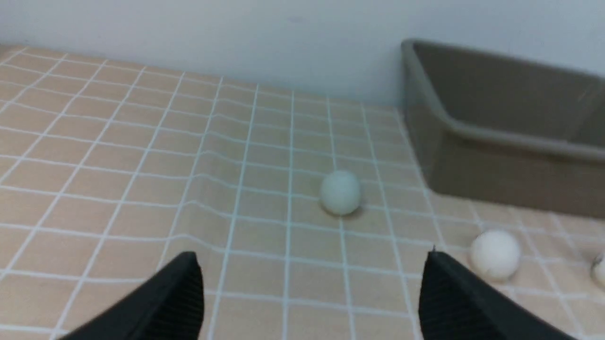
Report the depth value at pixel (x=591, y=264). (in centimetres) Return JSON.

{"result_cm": 41.3}

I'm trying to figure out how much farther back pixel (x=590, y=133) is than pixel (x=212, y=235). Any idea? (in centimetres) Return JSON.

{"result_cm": 22.4}

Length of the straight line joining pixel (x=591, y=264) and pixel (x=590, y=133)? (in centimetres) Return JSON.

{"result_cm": 23.1}

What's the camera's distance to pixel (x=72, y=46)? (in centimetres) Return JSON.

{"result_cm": 54.1}

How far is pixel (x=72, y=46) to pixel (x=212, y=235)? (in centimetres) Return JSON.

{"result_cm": 36.5}

